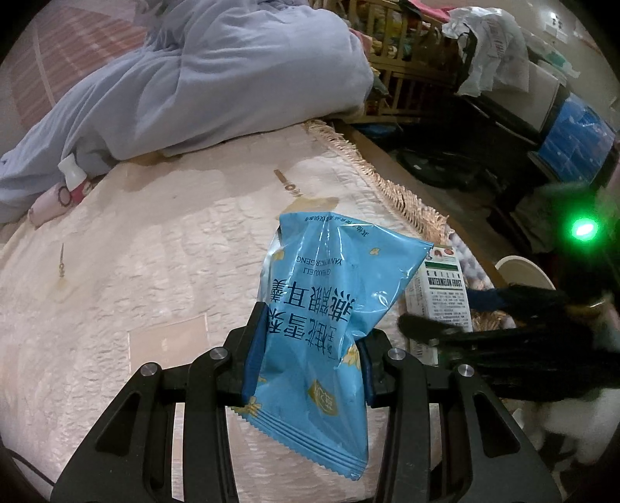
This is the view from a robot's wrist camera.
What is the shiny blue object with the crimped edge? It is a sealed plastic packet with Chinese writing on it.
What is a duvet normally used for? A duvet is normally used to keep a person warm in bed.
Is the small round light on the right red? No, the light is green.
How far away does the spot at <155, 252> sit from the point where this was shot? 25 cm
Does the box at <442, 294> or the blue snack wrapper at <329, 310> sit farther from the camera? the box
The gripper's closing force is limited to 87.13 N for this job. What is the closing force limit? The closing force limit is 87.13 N.
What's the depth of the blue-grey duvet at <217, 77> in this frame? 22 cm
